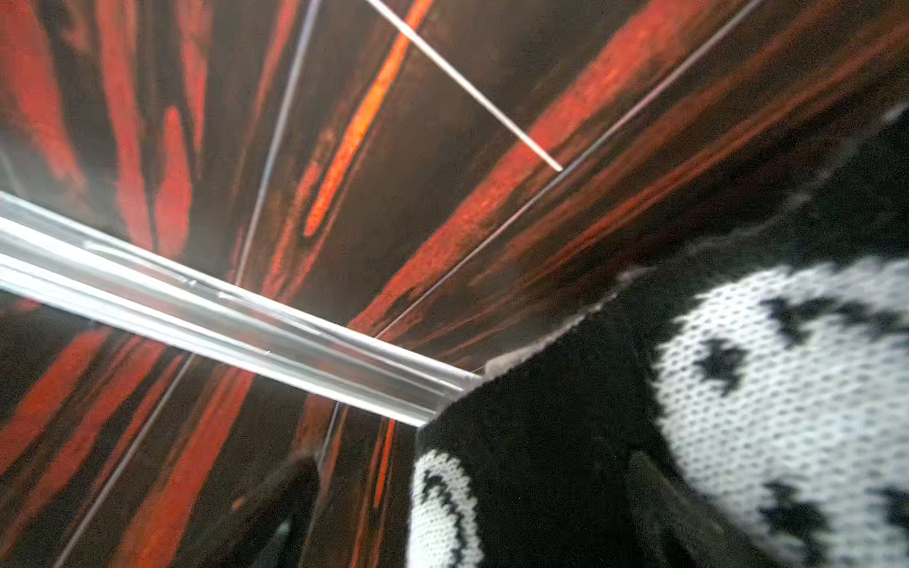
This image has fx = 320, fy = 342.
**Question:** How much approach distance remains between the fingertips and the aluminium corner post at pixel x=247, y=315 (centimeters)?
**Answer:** 14.1 cm

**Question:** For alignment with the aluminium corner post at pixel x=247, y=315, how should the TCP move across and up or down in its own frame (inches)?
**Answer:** Left 6.3 in, down 1.5 in

